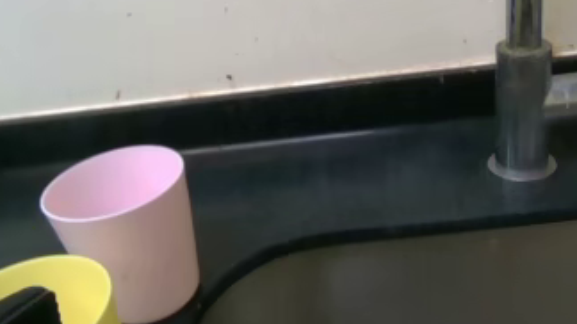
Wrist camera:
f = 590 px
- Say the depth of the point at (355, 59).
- It's about 475mm away.
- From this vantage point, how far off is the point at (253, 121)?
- Roughly 490mm.
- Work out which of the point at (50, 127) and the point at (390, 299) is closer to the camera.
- Should be the point at (390, 299).
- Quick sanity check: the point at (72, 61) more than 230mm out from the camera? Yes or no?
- yes
